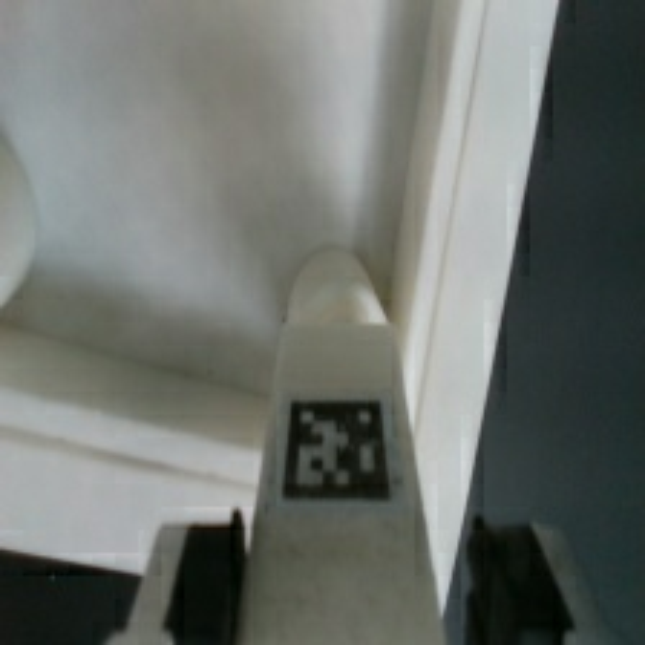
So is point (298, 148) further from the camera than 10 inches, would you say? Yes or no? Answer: no
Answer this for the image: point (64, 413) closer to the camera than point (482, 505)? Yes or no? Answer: yes
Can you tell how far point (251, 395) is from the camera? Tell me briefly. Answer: Estimated at 6.4 inches.
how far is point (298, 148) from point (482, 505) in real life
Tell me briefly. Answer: Roughly 4.4 inches.
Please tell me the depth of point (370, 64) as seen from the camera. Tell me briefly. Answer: I'd say 5.9 inches.
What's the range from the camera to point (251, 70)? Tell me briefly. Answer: Approximately 5.8 inches.
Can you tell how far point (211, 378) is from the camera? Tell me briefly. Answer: About 6.4 inches from the camera.
